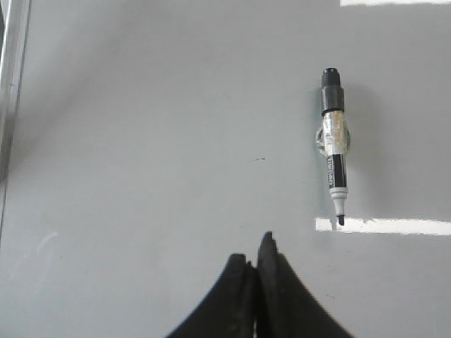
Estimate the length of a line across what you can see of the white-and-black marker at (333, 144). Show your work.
True span: about 11.3 cm
Endpoints: (333, 68), (333, 199)
Apparent span = 199 - 68 = 131 px
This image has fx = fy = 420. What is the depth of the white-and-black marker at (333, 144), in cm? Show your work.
Depth = focal length * true span / apparent span = 420 * 11.3 / 131 = 36.2 cm
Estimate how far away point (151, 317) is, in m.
0.36
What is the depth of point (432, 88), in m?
0.38
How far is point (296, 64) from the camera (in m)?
0.39
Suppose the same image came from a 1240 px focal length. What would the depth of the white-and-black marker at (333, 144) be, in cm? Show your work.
Depth = focal length * true span / apparent span = 1240 * 11.3 / 131 = 107.0 cm
